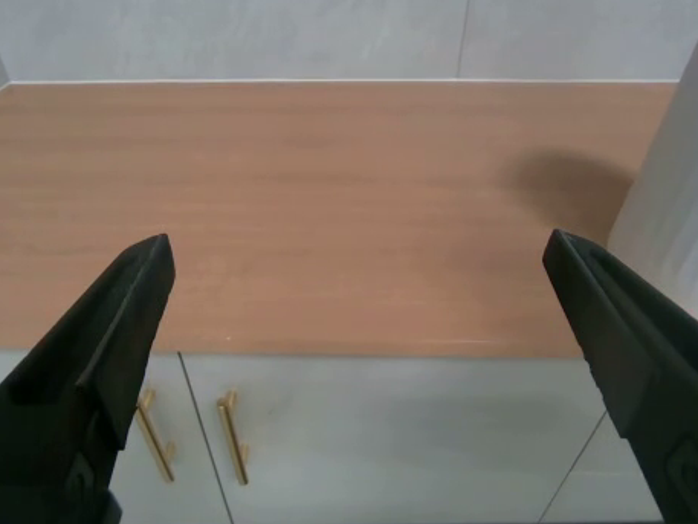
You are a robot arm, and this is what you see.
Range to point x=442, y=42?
The camera is 81.5 cm from point x=442, y=42.
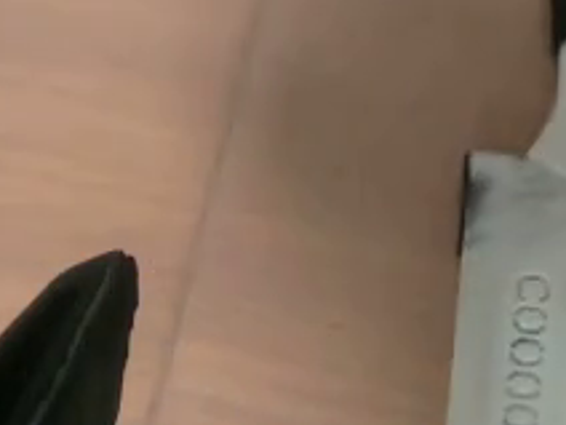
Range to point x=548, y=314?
The camera is 22.8 cm from point x=548, y=314.
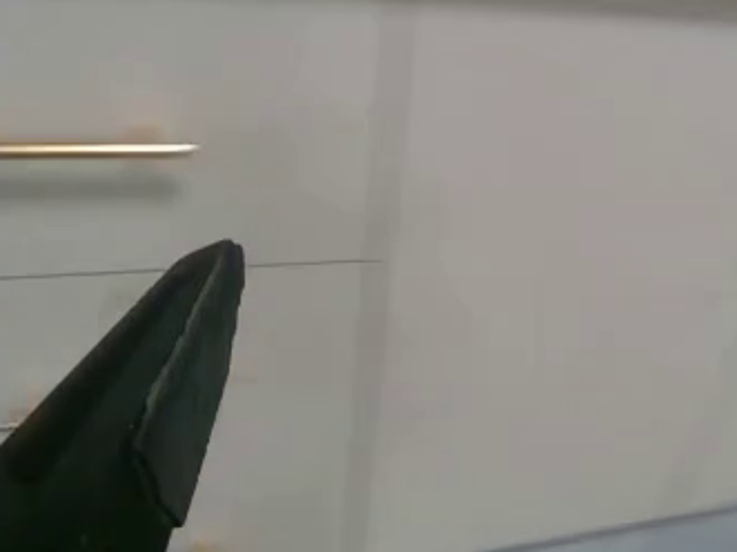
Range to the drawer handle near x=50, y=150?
The camera is 48.0 cm from the drawer handle near x=50, y=150.
